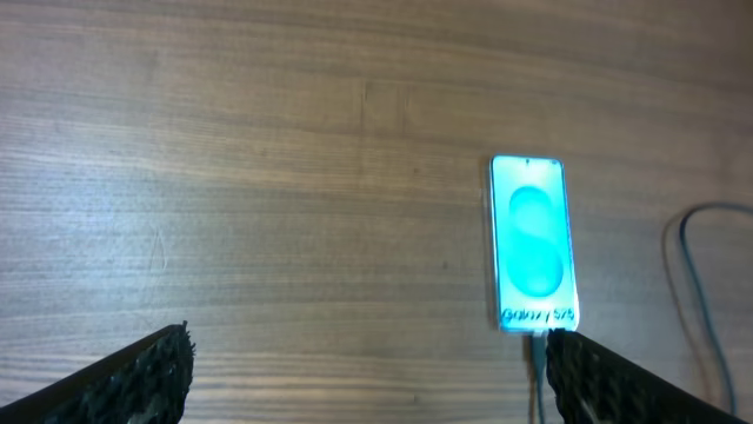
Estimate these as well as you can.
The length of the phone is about 146 mm.
